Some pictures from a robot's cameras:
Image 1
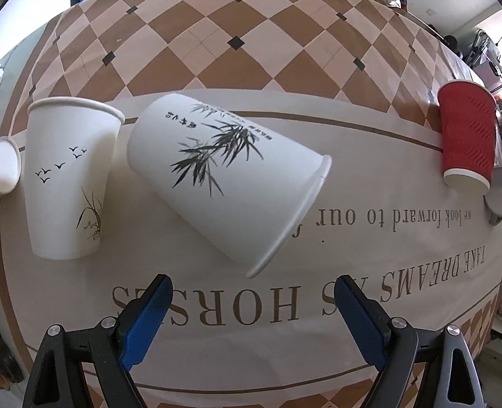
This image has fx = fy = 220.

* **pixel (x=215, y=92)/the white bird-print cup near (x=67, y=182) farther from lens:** pixel (x=215, y=92)
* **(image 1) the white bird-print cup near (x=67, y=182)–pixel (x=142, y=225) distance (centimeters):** 6.4
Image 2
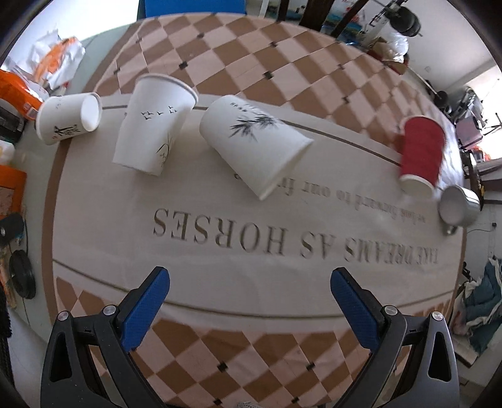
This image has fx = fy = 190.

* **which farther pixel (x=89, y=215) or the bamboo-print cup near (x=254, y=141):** pixel (x=89, y=215)
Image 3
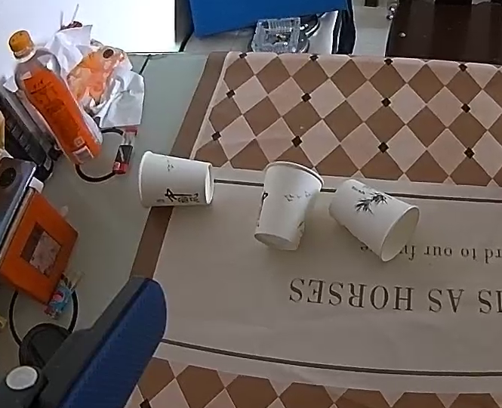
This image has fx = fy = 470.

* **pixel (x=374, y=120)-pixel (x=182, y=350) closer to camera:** pixel (x=182, y=350)
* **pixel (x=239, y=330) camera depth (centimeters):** 52.8
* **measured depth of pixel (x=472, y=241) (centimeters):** 52.0
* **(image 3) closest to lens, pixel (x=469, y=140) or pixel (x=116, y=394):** pixel (x=116, y=394)
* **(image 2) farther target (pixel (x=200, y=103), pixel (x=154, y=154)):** pixel (x=200, y=103)
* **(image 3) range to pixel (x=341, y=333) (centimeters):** 50.3
